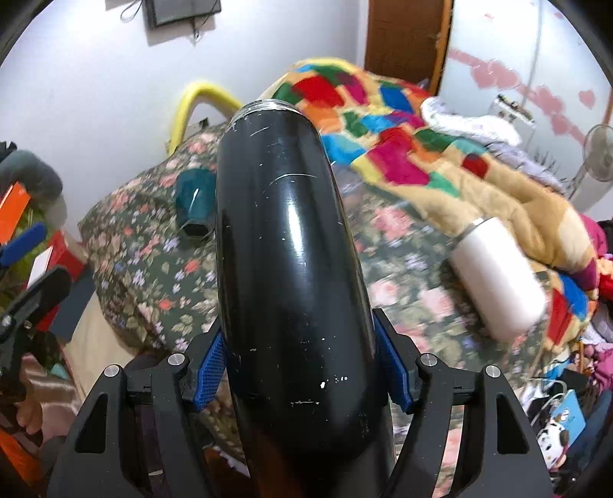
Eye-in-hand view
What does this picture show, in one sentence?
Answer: It shows a gripper holding a glossy black cylinder in a cluttered room, over a floral cloth with a few other items on it.
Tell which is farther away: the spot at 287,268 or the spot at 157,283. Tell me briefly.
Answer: The spot at 157,283, by depth.
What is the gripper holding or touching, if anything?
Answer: It is holding a tall, shiny black cylinder, which looks like a bottle or flask.
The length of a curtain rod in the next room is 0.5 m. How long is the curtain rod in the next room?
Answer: 0.5 m
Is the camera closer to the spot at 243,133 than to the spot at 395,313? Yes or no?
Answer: yes
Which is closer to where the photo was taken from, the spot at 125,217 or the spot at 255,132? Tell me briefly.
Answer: The spot at 255,132.
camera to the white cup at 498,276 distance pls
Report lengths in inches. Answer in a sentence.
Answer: The depth is 7.0 inches.
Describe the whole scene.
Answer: A gripper with black and blue fingers holds a shiny black cylinder above a surface covered in floral cloth. A teal cup-like object and a white cylindrical object lie on the cloth, with a colourful patchwork blanket behind them. Pale walls, a brown door and a panel with pink hearts are in the background.
